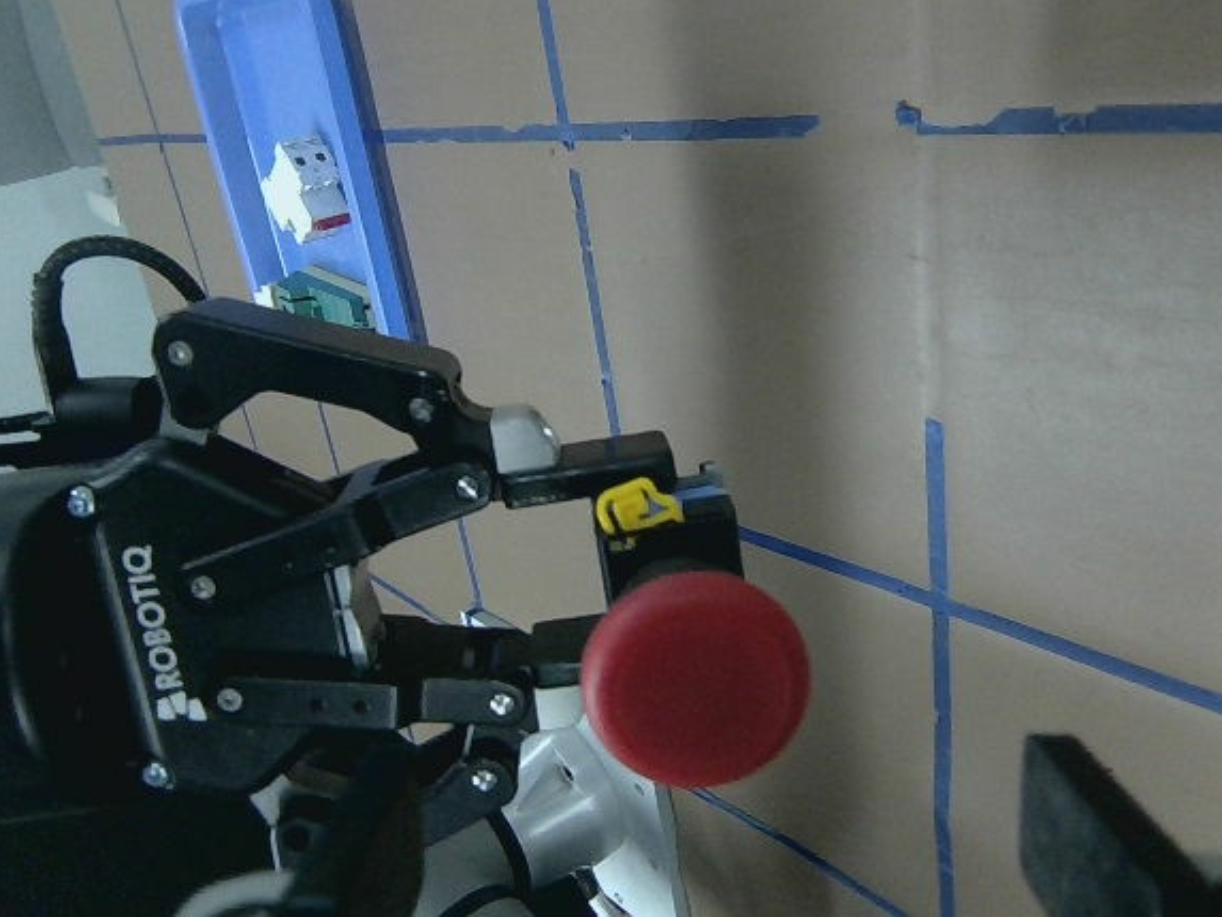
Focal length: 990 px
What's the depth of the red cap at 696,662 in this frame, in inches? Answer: The red cap at 696,662 sits about 6.5 in away.
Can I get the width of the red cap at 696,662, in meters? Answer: Somewhere near 0.039 m.
